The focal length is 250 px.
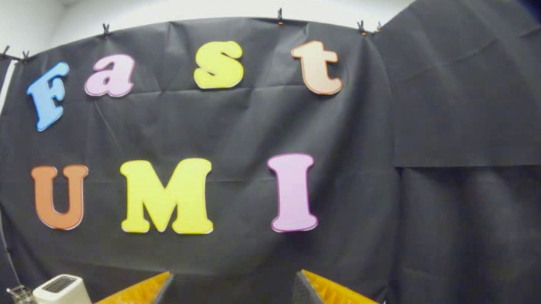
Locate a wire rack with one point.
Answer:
(22, 298)

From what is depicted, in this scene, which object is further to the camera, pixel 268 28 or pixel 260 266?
pixel 268 28

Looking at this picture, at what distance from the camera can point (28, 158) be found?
1.994 ft

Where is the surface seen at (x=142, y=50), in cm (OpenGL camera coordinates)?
(-50.8, 51.0, -83.8)

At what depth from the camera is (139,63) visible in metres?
0.829

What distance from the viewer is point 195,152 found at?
31.96 inches

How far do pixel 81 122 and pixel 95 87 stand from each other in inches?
6.94

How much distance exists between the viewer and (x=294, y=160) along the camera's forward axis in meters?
0.840

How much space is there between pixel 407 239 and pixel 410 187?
226 mm

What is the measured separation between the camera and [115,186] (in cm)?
74.3

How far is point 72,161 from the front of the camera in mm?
686

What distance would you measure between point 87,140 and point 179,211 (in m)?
0.476

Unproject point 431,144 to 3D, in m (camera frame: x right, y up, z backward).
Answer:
(0.571, 0.052, -0.721)

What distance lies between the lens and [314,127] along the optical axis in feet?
2.849

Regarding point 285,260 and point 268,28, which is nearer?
point 285,260

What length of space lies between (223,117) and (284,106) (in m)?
0.218

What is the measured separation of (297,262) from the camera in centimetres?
79.8

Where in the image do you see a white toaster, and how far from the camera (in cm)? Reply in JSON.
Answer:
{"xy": [61, 293], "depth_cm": 41.8}
